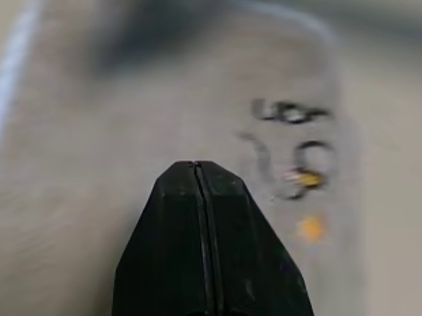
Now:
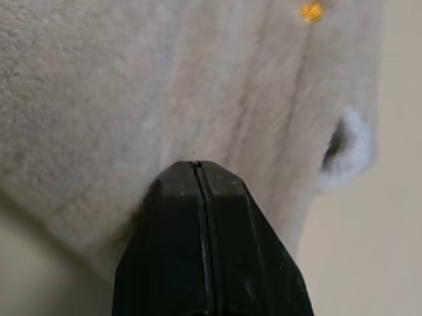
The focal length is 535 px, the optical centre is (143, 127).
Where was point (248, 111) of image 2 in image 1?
out of view
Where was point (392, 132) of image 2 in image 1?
out of view
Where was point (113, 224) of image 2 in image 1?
out of view
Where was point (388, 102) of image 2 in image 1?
[375, 303]
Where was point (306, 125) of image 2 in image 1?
out of view
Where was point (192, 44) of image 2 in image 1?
hidden
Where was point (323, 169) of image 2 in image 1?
out of view
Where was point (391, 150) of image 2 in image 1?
out of view
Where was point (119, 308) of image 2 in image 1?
on the gripper
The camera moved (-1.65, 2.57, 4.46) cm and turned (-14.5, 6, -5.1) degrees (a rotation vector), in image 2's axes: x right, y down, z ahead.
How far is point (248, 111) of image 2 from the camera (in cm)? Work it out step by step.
Same point in image 1: out of view, so can't triangulate
Estimated depth ≈ 12.1 cm
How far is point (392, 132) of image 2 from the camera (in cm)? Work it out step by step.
Same point in image 1: out of view, so can't triangulate
Estimated depth ≈ 15.4 cm
